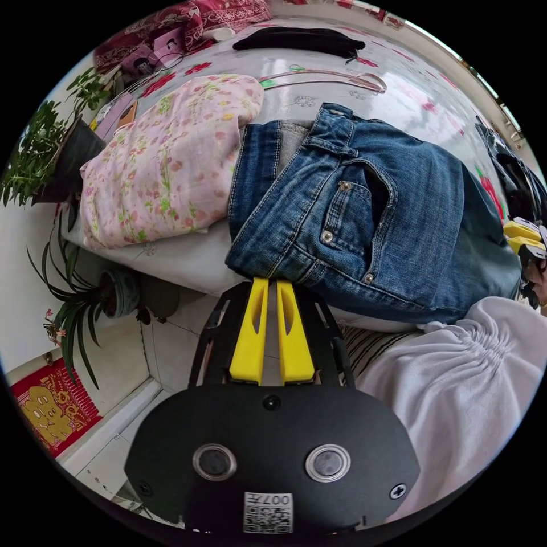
### Depth of the point at (134, 232) from the viewer?
about 18.4 centimetres

### How far does the camera sit from the point at (317, 175)?
about 15.2 centimetres

### How far away does the point at (300, 413) sit from the point where this was shot?
about 4.3 centimetres

### Give me the range from the camera to the point at (408, 215).
about 13.7 centimetres

